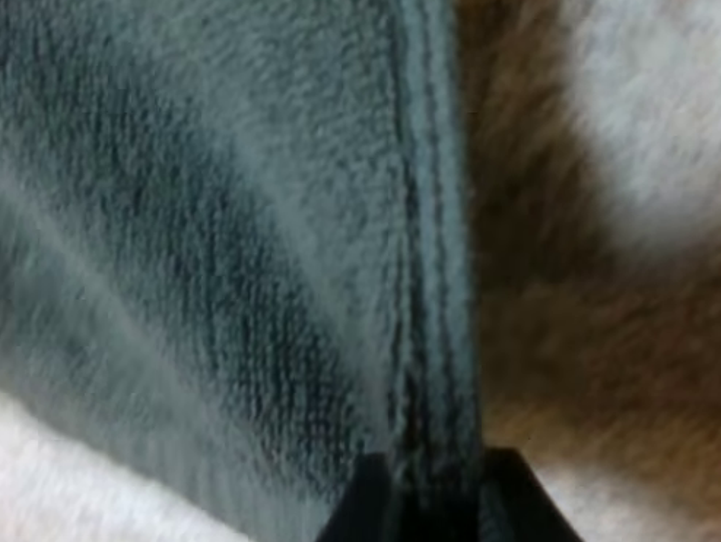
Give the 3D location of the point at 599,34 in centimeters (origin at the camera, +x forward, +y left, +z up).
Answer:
(11.9, -3.2, 3.2)

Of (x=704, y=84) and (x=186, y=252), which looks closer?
(x=704, y=84)

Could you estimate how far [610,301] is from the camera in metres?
0.132

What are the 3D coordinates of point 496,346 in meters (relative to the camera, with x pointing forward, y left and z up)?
(0.146, -0.023, -0.013)

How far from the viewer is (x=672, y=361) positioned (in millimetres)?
130

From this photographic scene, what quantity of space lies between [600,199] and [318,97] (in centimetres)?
4.3

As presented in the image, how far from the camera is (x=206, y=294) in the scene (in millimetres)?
153

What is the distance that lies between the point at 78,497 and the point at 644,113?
0.183 meters

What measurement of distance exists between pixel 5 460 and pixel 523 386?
0.562ft

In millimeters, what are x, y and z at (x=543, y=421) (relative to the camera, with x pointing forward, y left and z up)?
(146, -30, -25)

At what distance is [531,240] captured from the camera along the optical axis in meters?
0.135

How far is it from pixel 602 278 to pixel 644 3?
0.129 feet

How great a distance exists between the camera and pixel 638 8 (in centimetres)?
11.6

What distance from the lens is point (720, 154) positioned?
4.60 inches

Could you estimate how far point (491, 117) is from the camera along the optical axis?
0.132 metres

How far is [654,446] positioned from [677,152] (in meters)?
0.047

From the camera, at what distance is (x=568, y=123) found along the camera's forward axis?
126 mm

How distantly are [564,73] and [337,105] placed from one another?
3.3 centimetres

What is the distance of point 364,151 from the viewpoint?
0.376ft
